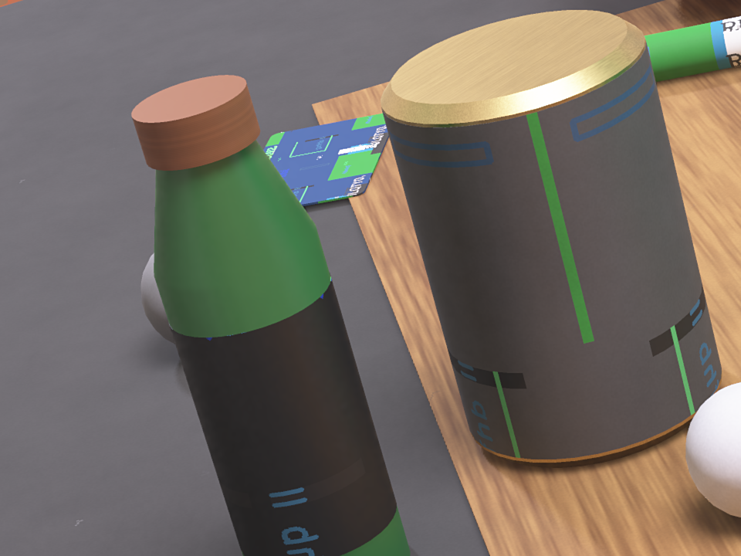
Question: What distance is the bottle located at column 262, row 333 from the camera at, in mm?
Answer: Approximately 647 millimeters.

Question: From the camera, how far is the can located at column 554, row 236, in mm?
Answer: 680 millimeters, roughly.

Question: Any idea how far the can located at column 554, row 236 is from the spot at column 560, row 38, in mm?
Answer: Just about 58 millimeters.

Question: From this vantage point, how far off is the spot at column 387, row 527, in mm?
Answer: 680 millimeters from the camera.

Question: How much farther from the camera is the card located at column 329, row 157 than the spot at column 423, row 199, in mm?
Answer: Just about 305 millimeters.

